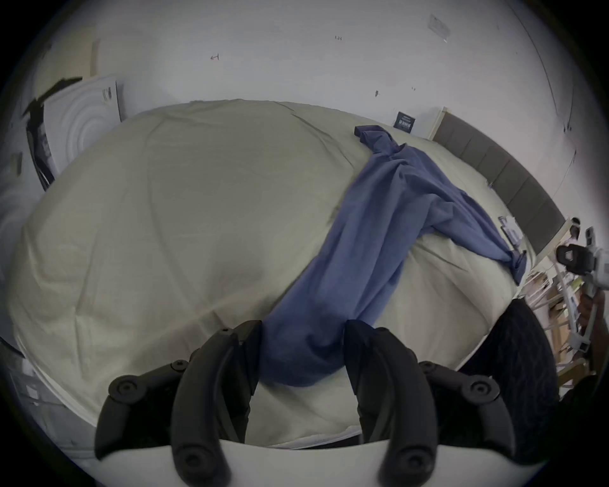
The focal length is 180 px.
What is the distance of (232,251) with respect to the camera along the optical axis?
0.471 ft

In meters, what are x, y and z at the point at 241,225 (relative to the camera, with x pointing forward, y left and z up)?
(0.162, 0.059, 0.017)

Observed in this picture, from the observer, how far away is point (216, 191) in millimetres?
183

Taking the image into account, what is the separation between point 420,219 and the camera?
8.29 inches

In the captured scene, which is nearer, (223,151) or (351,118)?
(223,151)

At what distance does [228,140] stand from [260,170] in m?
0.120

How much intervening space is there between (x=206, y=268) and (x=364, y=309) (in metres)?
0.137

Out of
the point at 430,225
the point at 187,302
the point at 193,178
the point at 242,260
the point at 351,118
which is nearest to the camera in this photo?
the point at 187,302

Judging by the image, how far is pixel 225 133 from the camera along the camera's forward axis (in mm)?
285

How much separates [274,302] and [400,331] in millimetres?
109

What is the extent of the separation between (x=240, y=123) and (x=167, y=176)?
0.793ft

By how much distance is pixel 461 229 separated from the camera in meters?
0.226

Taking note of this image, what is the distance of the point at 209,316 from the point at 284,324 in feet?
0.174

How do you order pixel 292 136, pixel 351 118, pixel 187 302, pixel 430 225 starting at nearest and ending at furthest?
pixel 187 302
pixel 430 225
pixel 292 136
pixel 351 118

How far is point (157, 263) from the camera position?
118 millimetres

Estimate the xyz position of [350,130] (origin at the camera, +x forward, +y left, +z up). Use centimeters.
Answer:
(46.4, -13.7, 34.2)

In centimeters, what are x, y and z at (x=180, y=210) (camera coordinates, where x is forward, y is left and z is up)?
(15.7, 12.8, 3.5)

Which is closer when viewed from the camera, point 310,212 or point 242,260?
point 242,260

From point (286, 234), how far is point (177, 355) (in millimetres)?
135

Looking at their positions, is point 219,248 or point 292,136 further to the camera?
point 292,136

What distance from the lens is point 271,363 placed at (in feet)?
0.327

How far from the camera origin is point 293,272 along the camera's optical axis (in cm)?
14.4

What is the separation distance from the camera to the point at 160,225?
0.140 metres
